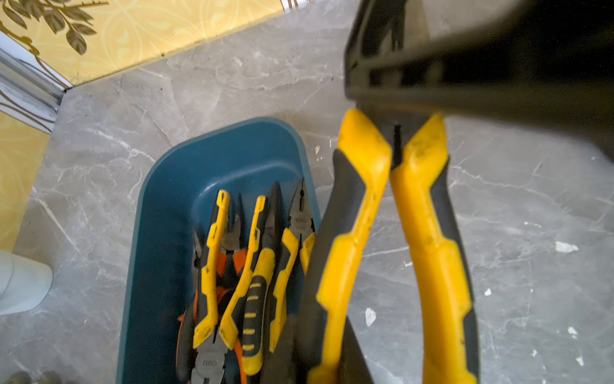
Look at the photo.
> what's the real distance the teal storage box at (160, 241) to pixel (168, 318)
0.065 m.
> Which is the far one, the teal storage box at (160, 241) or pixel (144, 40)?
Pixel (144, 40).
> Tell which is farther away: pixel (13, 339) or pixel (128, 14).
Pixel (128, 14).
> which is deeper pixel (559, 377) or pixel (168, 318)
Pixel (168, 318).
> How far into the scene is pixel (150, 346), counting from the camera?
0.208 m.
